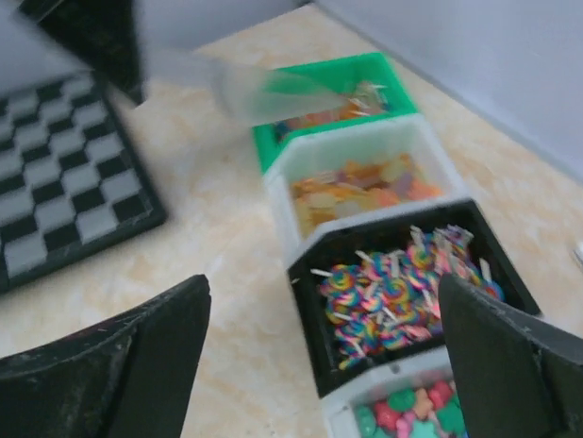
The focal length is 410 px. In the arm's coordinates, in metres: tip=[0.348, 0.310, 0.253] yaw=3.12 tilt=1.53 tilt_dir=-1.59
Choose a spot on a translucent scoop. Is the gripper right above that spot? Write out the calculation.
Translucent scoop: at (260, 94)
Going straight down, the gripper lands at: (312, 429)
Error right in the picture ≈ -0.055 m
Error up in the picture ≈ 0.238 m
Picture right, in the arm's axes = (cos(yaw), sin(yaw)) = (cos(3.12), sin(3.12)) = (-1.000, 0.022)
Picture up, in the arm's axes = (-sin(yaw), cos(yaw)) = (-0.022, -1.000)
Move = error right * picture right + error up * picture up = -0.055 * (-1.000, 0.022) + 0.238 * (-0.022, -1.000) = (0.050, -0.239) m
Goal = tip + move = (0.348, 0.310) + (0.050, -0.239) = (0.398, 0.071) m
Distance to move = sqrt(0.050^2 + (-0.239)^2) = 0.244 m
Lined up (within 0.02 m)? 0.244 >= 0.02, so no
